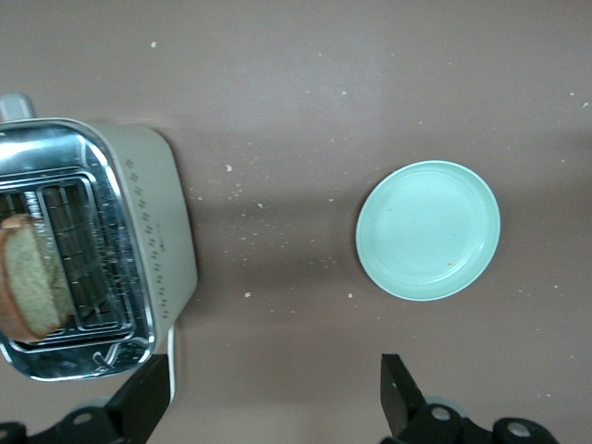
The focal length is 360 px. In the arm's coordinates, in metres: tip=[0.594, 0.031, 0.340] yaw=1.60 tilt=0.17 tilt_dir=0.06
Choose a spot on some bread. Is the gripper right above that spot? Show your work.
Bread: pixel (35, 302)
Going straight down, the gripper lands at: (290, 207)
Error right in the picture ≈ -0.212 m
Error up in the picture ≈ -0.034 m
Picture right, in the arm's axes = (cos(yaw), sin(yaw)) = (cos(1.60), sin(1.60)) = (-0.029, 1.000)
Picture up, in the arm's axes = (-sin(yaw), cos(yaw)) = (-1.000, -0.029)
Move = error right × picture right + error up × picture up = -0.212 × (-0.029, 1.000) + (-0.034) × (-1.000, -0.029) = (0.040, -0.211) m
New position = tip + move = (0.594, 0.031) + (0.040, -0.211) = (0.634, -0.180) m
Length of the move = √(0.040² + (-0.211)²) = 0.215 m
Lined up (within 0.02 m)? 0.215 ≥ 0.02, so no
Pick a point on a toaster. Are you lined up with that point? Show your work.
Toaster: pixel (102, 182)
Going straight down, the gripper lands at: (290, 207)
Error right in the picture ≈ -0.155 m
Error up in the picture ≈ 0.063 m
Picture right, in the arm's axes = (cos(yaw), sin(yaw)) = (cos(1.60), sin(1.60)) = (-0.029, 1.000)
Picture up, in the arm's axes = (-sin(yaw), cos(yaw)) = (-1.000, -0.029)
Move = error right × picture right + error up × picture up = -0.155 × (-0.029, 1.000) + 0.063 × (-1.000, -0.029) = (-0.059, -0.157) m
New position = tip + move = (0.594, 0.031) + (-0.059, -0.157) = (0.535, -0.126) m
Length of the move = √((-0.059)² + (-0.157)²) = 0.168 m
Lined up (within 0.02 m)? 0.168 ≥ 0.02, so no
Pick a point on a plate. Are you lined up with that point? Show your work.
Plate: pixel (428, 228)
Going straight down, the gripper lands at: (290, 207)
Error right in the picture ≈ 0.195 m
Error up in the picture ≈ -0.034 m
Picture right, in the arm's axes = (cos(yaw), sin(yaw)) = (cos(1.60), sin(1.60)) = (-0.029, 1.000)
Picture up, in the arm's axes = (-sin(yaw), cos(yaw)) = (-1.000, -0.029)
Move = error right × picture right + error up × picture up = 0.195 × (-0.029, 1.000) + (-0.034) × (-1.000, -0.029) = (0.028, 0.196) m
New position = tip + move = (0.594, 0.031) + (0.028, 0.196) = (0.622, 0.227) m
Length of the move = √(0.028² + 0.196²) = 0.198 m
Lined up (within 0.02 m)? 0.198 ≥ 0.02, so no
